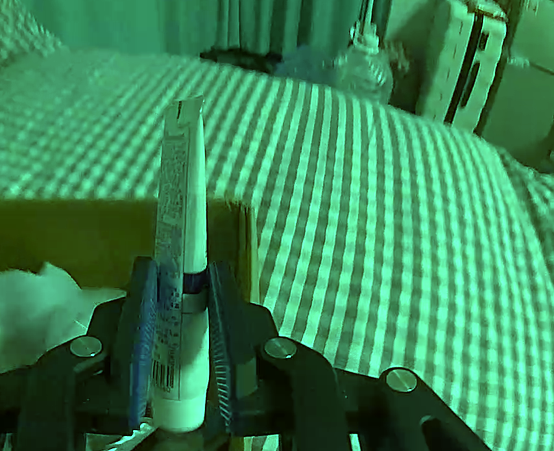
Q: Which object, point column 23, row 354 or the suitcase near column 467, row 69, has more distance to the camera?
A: The suitcase near column 467, row 69.
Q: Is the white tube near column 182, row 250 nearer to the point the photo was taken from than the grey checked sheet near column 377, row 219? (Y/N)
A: Y.
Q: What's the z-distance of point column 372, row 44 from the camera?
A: 1.412 m.
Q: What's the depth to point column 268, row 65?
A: 2.025 m.
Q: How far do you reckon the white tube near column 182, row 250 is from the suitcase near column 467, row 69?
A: 1.693 m.
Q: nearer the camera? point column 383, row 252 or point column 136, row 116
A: Point column 383, row 252.
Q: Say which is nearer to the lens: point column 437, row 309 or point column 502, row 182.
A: Point column 437, row 309.
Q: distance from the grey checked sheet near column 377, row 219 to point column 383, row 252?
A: 0.039 m.
